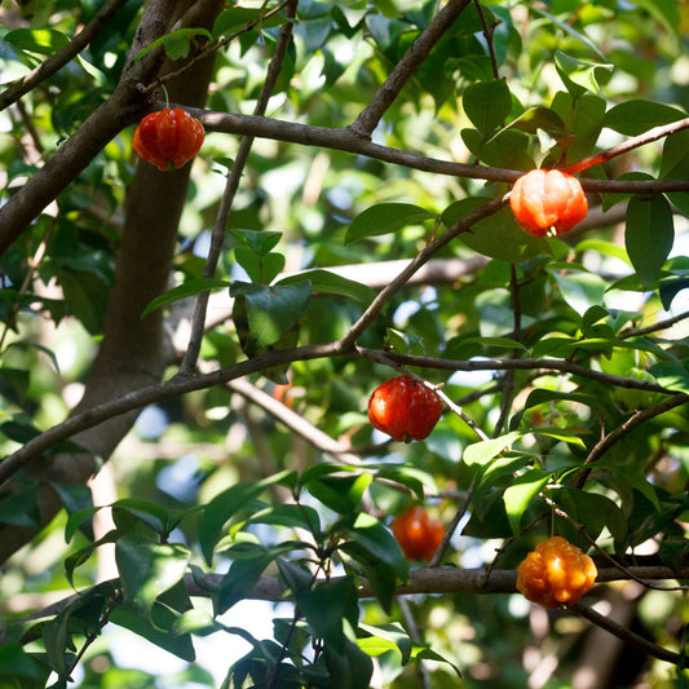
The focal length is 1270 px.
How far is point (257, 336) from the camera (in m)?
0.43
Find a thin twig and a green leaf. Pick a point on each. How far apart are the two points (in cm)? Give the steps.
Thin twig: at (415, 266), depth ≈ 44.0 cm
Green leaf: at (495, 233), depth ≈ 45.7 cm
Difference across the image ≈ 3.3 cm
Depth difference = 45.7 - 44.0 = 1.7 cm
Total distance = √(difference across the image² + depth difference²) = √(3.3² + 1.7²) = 3.7 cm
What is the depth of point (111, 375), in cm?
62.7
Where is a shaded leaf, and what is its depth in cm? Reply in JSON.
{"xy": [649, 235], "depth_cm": 45.6}
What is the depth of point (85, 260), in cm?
61.2
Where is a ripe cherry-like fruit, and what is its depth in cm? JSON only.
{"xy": [556, 574], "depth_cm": 43.8}
